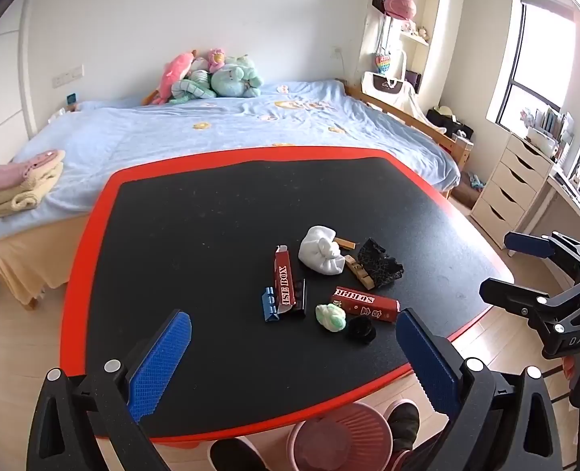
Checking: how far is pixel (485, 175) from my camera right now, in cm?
Around 163 cm.
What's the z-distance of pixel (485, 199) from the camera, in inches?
Around 49 in.
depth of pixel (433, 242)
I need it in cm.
The camera is 38 cm from pixel (433, 242).
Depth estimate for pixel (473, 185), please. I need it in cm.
Its depth is about 159 cm.
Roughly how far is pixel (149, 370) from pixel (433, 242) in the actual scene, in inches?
17 in or so.
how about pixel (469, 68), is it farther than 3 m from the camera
no
